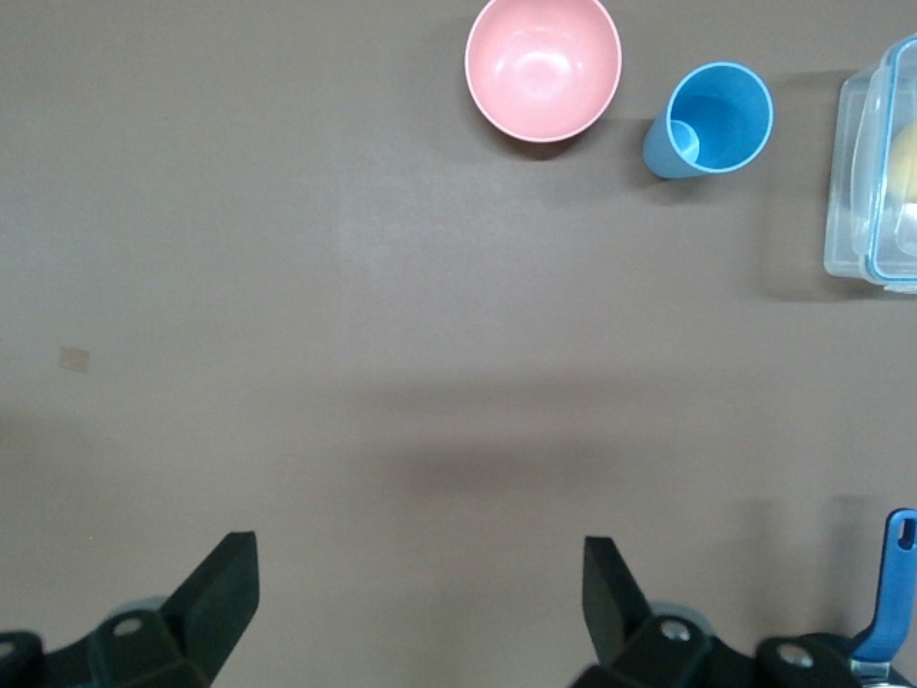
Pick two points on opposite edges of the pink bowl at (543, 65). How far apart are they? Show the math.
Actual span ≈ 13.5 cm
Edges: (466, 71), (621, 71)
Span in pixels = 621 - 466 = 155 px
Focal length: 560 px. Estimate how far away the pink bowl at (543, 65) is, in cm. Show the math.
Distance from the camera = focal length × actual span / span in pixels = 560 × 13.5 / 155 = 48.8 cm
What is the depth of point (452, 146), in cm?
53.7
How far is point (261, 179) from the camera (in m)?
0.543
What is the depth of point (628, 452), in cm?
57.0
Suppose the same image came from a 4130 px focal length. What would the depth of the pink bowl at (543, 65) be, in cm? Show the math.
Distance from the camera = focal length × actual span / span in pixels = 4130 × 13.5 / 155 = 359.7 cm
